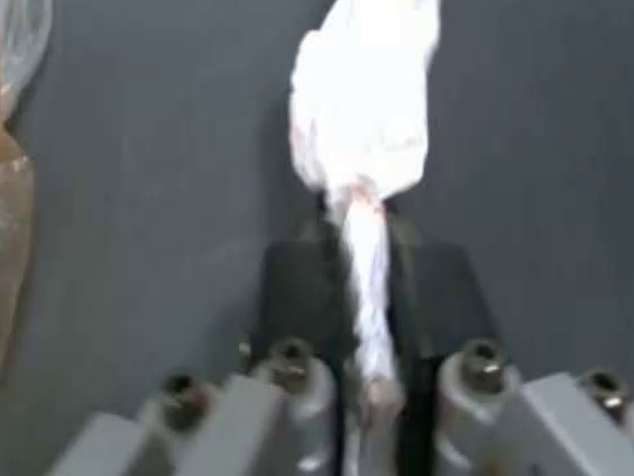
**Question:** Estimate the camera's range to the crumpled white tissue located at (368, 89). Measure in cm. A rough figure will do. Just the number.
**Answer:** 13

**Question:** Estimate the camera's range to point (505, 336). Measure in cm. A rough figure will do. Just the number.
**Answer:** 13

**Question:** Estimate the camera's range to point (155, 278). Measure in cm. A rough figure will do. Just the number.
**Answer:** 13

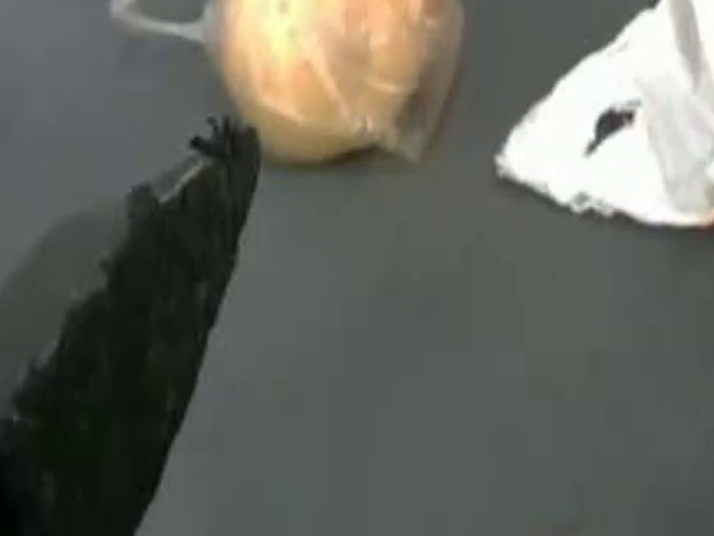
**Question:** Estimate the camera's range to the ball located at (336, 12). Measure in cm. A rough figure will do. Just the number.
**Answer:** 27

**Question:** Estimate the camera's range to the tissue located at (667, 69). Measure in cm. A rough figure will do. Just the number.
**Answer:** 26

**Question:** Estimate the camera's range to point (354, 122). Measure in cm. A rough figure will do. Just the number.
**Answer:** 27

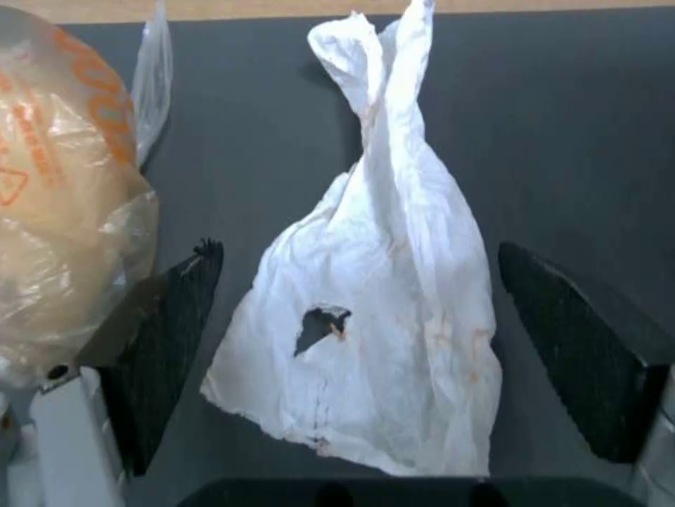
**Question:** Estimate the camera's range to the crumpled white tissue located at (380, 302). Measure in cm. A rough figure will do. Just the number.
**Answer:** 12

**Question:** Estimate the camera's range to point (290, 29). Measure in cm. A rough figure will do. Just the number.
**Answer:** 19

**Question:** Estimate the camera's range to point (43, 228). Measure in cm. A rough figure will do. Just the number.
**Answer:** 9

